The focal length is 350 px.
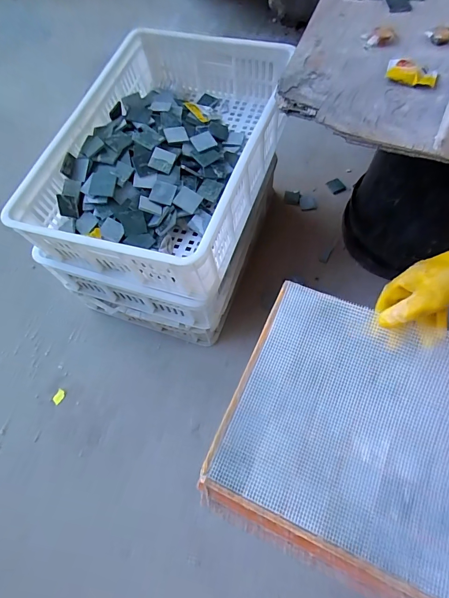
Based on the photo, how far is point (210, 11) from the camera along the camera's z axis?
6.782ft

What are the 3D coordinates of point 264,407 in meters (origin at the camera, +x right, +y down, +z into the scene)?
(0.058, 0.158, 0.509)

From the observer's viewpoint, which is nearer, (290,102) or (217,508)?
(217,508)

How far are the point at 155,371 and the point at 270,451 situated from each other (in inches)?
19.86

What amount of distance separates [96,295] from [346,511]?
0.68 meters

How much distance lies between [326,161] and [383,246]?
0.42 m

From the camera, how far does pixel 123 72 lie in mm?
833

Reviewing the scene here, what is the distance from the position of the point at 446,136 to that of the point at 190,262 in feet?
1.40

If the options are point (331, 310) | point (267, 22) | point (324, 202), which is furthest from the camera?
point (267, 22)

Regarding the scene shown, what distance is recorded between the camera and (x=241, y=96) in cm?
92.2

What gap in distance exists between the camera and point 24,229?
63.5cm

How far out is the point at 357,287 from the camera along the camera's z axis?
3.265 ft

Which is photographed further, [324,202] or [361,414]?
[324,202]

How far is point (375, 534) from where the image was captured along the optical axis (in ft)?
1.42

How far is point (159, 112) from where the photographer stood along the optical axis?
2.698 ft

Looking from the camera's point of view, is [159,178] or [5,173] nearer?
[159,178]

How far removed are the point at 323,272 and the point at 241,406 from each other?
627 millimetres

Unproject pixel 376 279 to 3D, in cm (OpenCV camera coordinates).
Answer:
(43.5, -5.7, 99.6)

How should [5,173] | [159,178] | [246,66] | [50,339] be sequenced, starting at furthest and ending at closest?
[5,173] → [50,339] → [246,66] → [159,178]

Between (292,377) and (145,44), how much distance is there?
0.86m

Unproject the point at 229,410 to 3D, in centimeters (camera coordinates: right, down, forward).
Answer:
(0.8, 16.1, 50.8)

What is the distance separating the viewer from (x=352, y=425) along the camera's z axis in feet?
1.60

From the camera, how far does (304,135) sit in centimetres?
106.1
